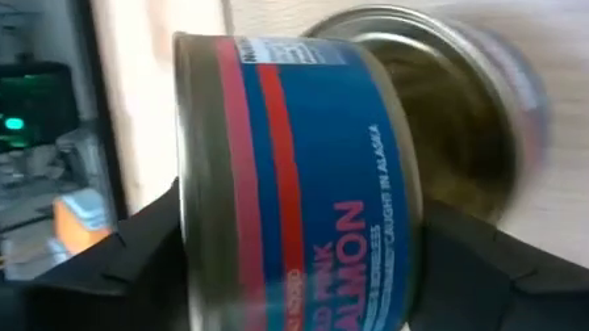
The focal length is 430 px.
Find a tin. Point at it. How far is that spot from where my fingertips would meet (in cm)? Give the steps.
Where the fingertips would meet: pixel (288, 199), depth ≈ 11.0 cm
Tin: pixel (301, 210), depth ≈ 7.4 cm
Ahead = object depth − fingertip depth = 7.4 − 11.0 = -3.6 cm
Right of the fingertips ≈ -0.1 cm
Down from the fingertips ≈ -0.4 cm
Straight-line distance = √(ahead² + right² + down²) = √((-3.6)² + (-0.1)² + (-0.4)²) = 3.6 cm
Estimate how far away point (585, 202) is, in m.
0.128
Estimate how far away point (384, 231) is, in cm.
7.7
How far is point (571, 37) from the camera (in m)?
0.123
